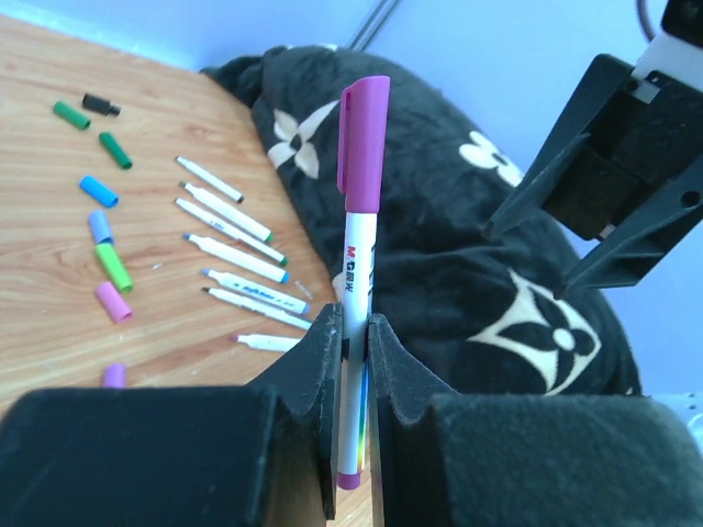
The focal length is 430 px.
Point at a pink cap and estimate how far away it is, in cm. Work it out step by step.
Position in the image: (111, 299)
Edges: (100, 284), (126, 320)
Apparent size = √((126 − 100)² + (320 − 284)²) = 44 px
Actual size ≈ 3.3 cm
Distance from the camera = focal length × actual size ÷ apparent size = 430 × 3.3 ÷ 44 = 32.2 cm
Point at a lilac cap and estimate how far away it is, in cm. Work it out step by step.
Position in the image: (365, 99)
Edges: (354, 212), (366, 76)
Apparent size = √((366 − 354)² + (212 − 76)²) = 137 px
Actual size ≈ 4.0 cm
Distance from the camera = focal length × actual size ÷ apparent size = 430 × 4.0 ÷ 137 = 12.6 cm
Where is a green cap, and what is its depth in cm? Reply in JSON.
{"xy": [111, 260], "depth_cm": 32.5}
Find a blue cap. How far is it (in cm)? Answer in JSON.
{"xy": [99, 222], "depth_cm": 34.2}
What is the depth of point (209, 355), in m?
0.337
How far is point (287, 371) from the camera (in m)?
0.090
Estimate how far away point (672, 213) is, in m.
0.217
